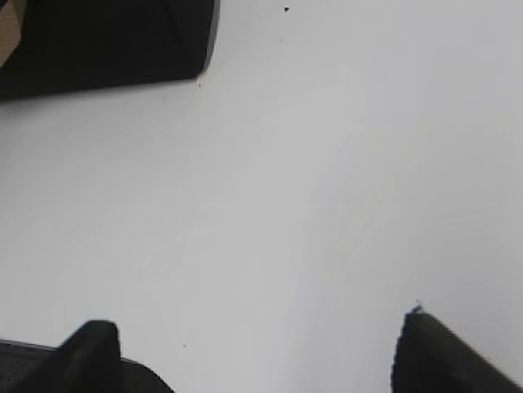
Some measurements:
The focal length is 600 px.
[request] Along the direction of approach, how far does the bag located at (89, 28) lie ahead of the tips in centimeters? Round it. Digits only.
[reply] 28
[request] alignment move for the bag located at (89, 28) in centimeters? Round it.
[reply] left by 9, up by 4
